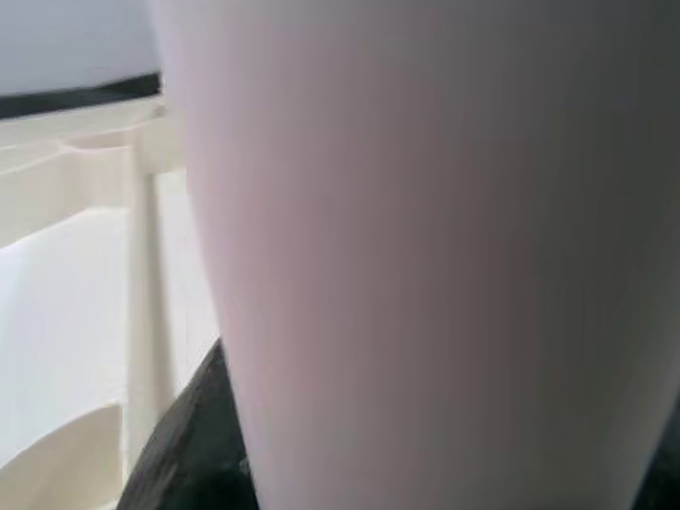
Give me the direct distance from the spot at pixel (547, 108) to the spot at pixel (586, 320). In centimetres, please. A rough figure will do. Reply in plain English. Measured point to point, the spot at pixel (547, 108) and the spot at pixel (586, 320) are 2 centimetres apart.
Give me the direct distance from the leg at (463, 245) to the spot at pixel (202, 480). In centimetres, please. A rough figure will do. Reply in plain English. Measured point to point, the leg at (463, 245) and the spot at pixel (202, 480) are 4 centimetres apart.
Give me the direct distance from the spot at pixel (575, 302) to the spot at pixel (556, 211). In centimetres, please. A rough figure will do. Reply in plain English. Measured point to point, the spot at pixel (575, 302) and the spot at pixel (556, 211) are 1 centimetre apart.
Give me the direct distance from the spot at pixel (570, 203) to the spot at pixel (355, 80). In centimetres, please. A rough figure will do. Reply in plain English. Measured point to point, the spot at pixel (570, 203) and the spot at pixel (355, 80) are 2 centimetres apart.
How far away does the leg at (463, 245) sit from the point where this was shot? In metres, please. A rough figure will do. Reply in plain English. The leg at (463, 245) lies at roughly 0.05 metres from the camera.
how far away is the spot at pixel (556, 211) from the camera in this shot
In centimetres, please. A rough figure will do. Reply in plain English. The distance between the lens and the spot at pixel (556, 211) is 5 centimetres.
